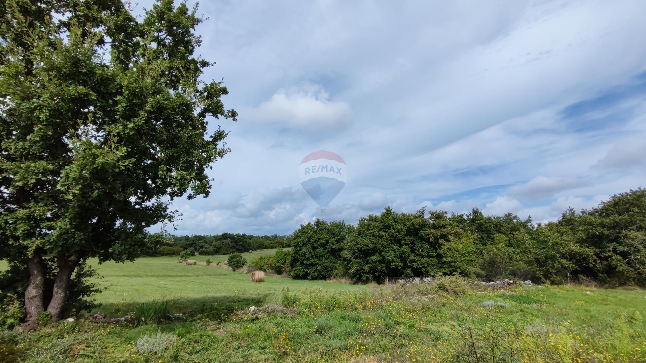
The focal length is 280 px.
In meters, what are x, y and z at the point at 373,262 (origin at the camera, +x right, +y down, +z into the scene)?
(6.21, 9.90, 34.31)

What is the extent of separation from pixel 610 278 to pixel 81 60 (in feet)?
126

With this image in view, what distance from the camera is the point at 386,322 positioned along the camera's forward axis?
992cm

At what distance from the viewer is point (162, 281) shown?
26297 millimetres

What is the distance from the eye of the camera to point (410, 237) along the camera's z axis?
112ft

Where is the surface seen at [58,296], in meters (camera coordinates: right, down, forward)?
(-8.32, 3.61, 8.80)

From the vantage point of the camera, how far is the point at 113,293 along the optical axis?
57.3 ft

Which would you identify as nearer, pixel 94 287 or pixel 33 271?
pixel 33 271

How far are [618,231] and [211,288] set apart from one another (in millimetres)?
36112

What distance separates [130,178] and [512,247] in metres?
37.5

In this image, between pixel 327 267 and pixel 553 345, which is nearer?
pixel 553 345

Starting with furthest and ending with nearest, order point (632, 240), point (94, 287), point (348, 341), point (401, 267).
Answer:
point (401, 267), point (632, 240), point (94, 287), point (348, 341)

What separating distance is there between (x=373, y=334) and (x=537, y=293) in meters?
15.3

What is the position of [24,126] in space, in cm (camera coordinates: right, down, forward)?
(-834, -153, 782)

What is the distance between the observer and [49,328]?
7855 mm

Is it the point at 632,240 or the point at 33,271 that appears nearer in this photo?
the point at 33,271

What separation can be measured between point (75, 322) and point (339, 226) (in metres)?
38.2

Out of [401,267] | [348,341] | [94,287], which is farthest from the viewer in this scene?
[401,267]

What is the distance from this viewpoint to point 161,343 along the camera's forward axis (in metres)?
7.04

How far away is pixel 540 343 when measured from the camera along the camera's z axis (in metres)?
6.56

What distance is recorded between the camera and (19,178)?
23.5ft

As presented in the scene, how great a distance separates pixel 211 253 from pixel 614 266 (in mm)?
73346

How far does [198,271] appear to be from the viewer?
4041 cm
